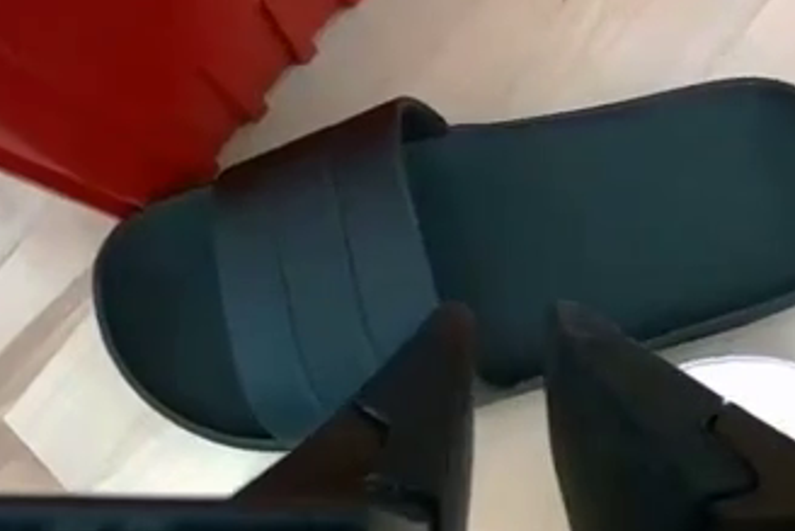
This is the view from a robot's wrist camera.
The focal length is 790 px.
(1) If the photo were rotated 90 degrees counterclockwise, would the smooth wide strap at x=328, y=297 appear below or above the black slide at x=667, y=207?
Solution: below
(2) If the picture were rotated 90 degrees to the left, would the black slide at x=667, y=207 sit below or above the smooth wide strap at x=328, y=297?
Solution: above
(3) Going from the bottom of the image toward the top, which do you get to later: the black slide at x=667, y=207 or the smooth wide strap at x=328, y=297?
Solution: the black slide
